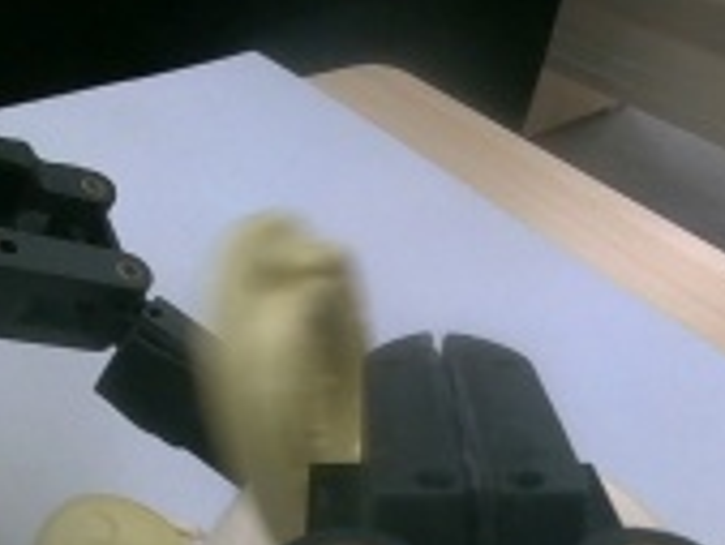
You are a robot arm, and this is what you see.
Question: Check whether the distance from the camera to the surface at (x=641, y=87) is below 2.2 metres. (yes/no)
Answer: Yes.

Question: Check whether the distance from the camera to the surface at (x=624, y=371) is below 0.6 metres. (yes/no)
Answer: Yes.

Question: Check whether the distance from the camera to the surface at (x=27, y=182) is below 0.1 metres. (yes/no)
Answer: No.

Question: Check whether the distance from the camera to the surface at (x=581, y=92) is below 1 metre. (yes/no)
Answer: No.

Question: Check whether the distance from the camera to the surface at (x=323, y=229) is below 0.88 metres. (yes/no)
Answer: Yes.

